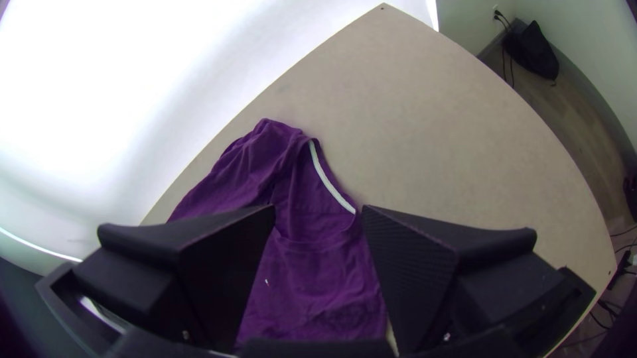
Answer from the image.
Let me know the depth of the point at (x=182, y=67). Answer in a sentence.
The camera is separated from the point at (x=182, y=67) by 15.9 inches.
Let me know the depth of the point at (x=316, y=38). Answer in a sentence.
The camera is separated from the point at (x=316, y=38) by 20.6 inches.
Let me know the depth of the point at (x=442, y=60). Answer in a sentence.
The camera is separated from the point at (x=442, y=60) by 12.8 inches.
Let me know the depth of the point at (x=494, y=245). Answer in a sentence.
The camera is separated from the point at (x=494, y=245) by 1.5 inches.
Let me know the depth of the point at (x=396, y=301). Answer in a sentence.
The camera is separated from the point at (x=396, y=301) by 2.7 inches.
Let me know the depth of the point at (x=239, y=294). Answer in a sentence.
The camera is separated from the point at (x=239, y=294) by 2.7 inches.
